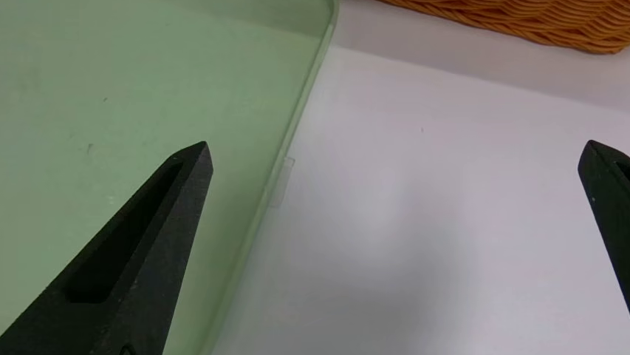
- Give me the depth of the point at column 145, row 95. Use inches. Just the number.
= 11.5
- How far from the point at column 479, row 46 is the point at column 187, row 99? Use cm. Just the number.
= 18.4
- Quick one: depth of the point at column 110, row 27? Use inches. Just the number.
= 12.5
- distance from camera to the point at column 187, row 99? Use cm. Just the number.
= 28.8
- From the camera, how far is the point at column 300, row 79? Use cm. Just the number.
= 29.2
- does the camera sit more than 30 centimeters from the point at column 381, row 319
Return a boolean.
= false
